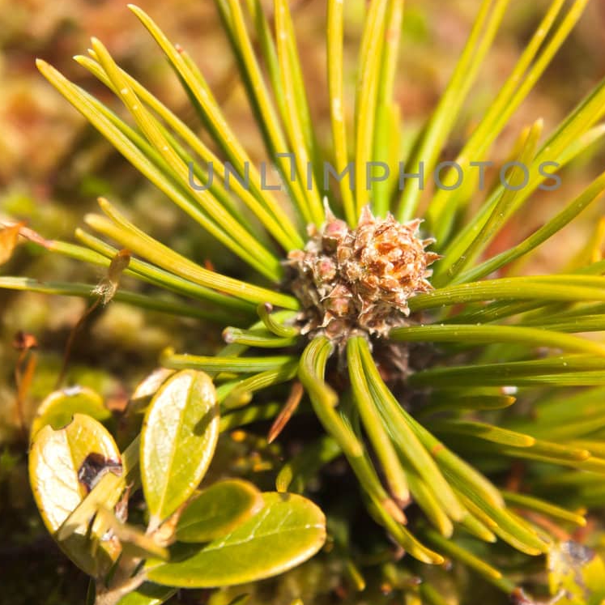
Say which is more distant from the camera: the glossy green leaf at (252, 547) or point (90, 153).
point (90, 153)
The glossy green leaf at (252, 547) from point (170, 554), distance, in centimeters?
0.8
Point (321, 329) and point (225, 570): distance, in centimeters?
2.4
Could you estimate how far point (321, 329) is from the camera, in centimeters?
11.9
